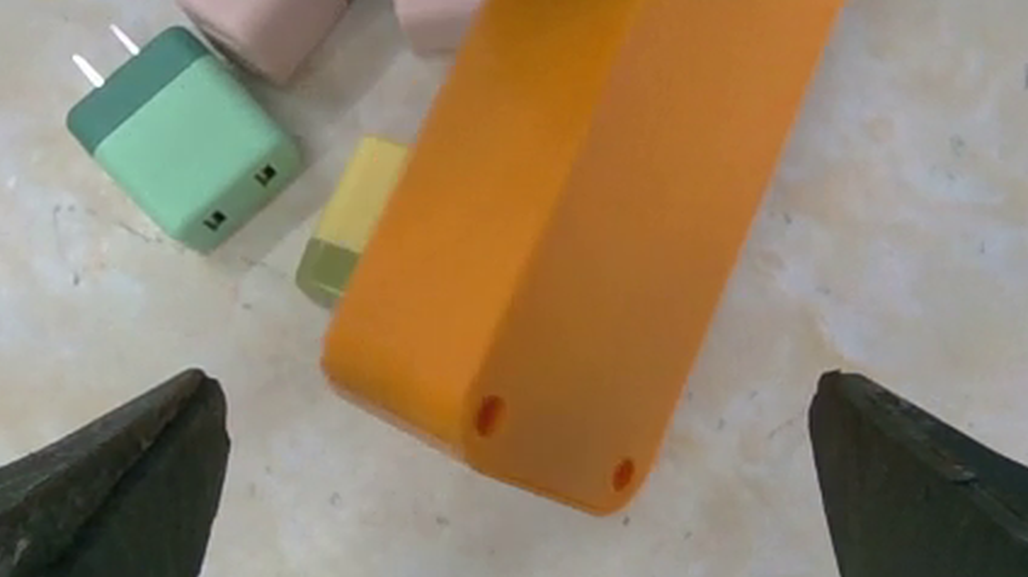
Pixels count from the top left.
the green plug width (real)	5.0 centimeters
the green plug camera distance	27.0 centimeters
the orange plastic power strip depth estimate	13.7 centimeters
